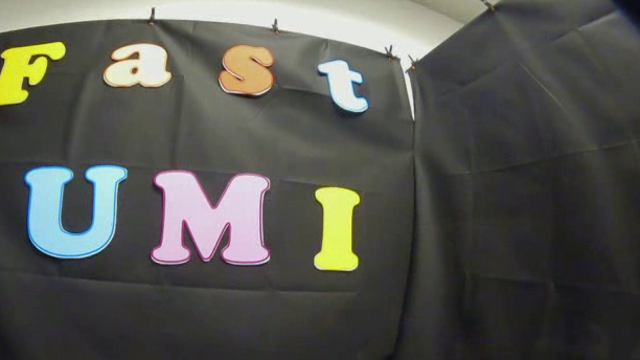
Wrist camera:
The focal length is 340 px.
Prompt: Please identify which of the black cloth wall at pixel (x=191, y=339) and point (x=184, y=129) is nearest the camera.
A. point (x=184, y=129)
B. the black cloth wall at pixel (x=191, y=339)
Response: B

Prompt: Please identify which of point (x=138, y=186) and point (x=376, y=214) is nearest the camera.
A. point (x=376, y=214)
B. point (x=138, y=186)
Response: B

Prompt: Please identify which of point (x=288, y=95) and point (x=455, y=279) is nearest the camera.
A. point (x=455, y=279)
B. point (x=288, y=95)
Response: A

Prompt: What distance separates point (x=238, y=305) from the camera?
A. 61.9 inches
B. 19.2 inches
C. 111.2 inches
D. 34.5 inches
Response: D

Prompt: Please report the distance between the lens and point (x=283, y=259).
A. 8.8 inches
B. 38.6 inches
C. 4.2 inches
D. 18.4 inches
Response: B

